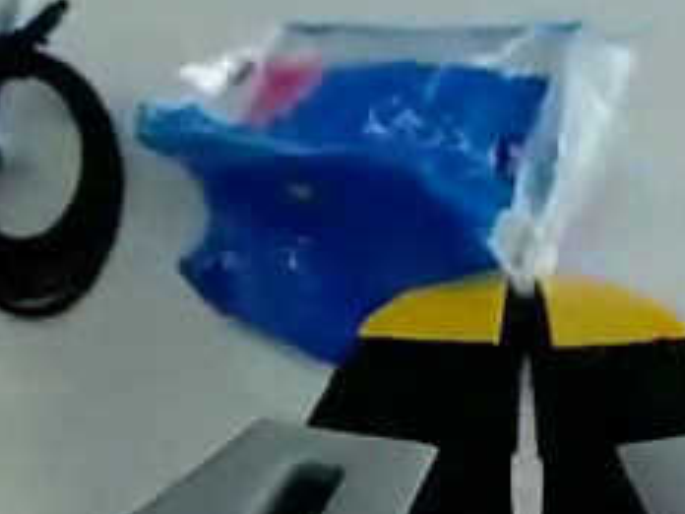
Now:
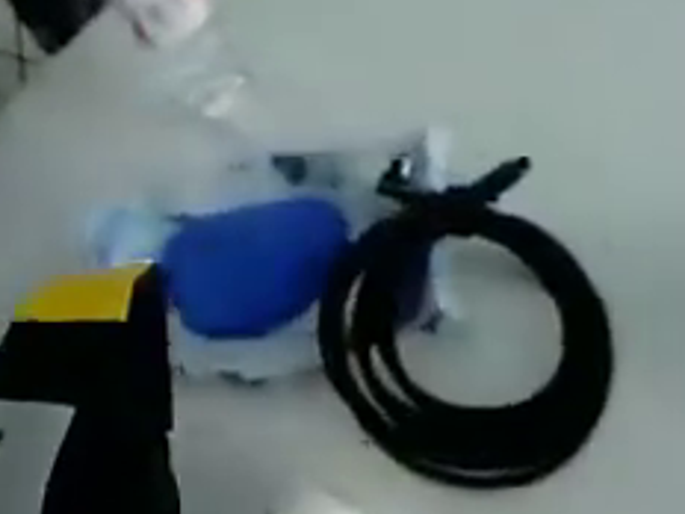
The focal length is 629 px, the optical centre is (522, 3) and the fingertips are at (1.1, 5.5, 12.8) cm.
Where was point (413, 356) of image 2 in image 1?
out of view
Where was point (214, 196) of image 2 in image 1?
out of view
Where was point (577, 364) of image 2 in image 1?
[83, 197]
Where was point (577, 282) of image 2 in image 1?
[99, 117]
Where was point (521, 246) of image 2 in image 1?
[61, 85]
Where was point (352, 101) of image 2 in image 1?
out of view
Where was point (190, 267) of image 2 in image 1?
out of view
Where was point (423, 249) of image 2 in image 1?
out of view
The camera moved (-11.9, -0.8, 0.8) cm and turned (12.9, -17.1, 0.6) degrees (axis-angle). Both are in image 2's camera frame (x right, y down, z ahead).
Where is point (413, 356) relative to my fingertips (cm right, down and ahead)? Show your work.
Same point in image 1: out of view, so can't triangulate
Estimated depth ≈ 21.3 cm
Right of the camera ≈ -4.2 cm
Down from the camera ≈ 13.6 cm
Offset = (right, down, depth) − fingertips = (-4.2, 13.6, 21.3) − (1.1, 5.5, 12.8) = (-5.3, 8.1, 8.5) cm
Between the fingers? no
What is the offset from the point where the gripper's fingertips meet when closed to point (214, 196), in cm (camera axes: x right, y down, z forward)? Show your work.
Same point in image 1: out of view, so can't triangulate
Estimated depth ≈ 29.7 cm
Right of the camera ≈ -16.6 cm
Down from the camera ≈ 10.3 cm
Offset = (right, down, depth) − fingertips = (-16.6, 10.3, 29.7) − (1.1, 5.5, 12.8) = (-17.7, 4.8, 16.9) cm
Between the fingers? no
